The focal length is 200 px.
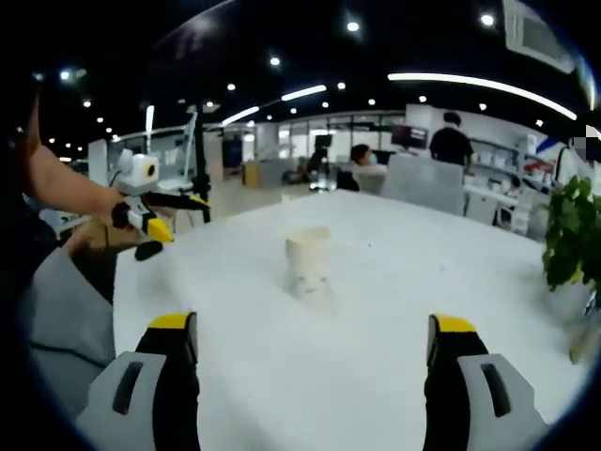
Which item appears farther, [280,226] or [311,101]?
[311,101]

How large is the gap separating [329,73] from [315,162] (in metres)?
2.612

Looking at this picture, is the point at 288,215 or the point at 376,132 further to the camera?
the point at 376,132

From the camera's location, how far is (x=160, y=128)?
4.446m

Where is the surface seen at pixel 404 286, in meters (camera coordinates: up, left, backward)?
(-0.113, -0.184, -0.345)

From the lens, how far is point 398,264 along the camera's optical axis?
16.50 inches

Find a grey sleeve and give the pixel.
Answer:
(66, 310)

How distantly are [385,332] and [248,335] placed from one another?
19.6 cm

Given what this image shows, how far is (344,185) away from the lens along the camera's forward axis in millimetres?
4607

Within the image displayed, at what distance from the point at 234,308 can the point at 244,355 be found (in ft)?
0.317

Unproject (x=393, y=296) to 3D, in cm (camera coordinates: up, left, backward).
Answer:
(-12.2, -15.0, -31.8)

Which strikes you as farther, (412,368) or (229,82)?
(229,82)

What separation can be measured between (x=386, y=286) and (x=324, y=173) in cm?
550.4

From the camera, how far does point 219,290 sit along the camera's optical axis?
0.327 meters

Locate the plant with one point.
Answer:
(568, 235)

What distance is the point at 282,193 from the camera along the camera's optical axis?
485.6 centimetres

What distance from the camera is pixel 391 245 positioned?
50.7 cm

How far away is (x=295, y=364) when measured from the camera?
0.202 m

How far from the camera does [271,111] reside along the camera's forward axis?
17.413 ft
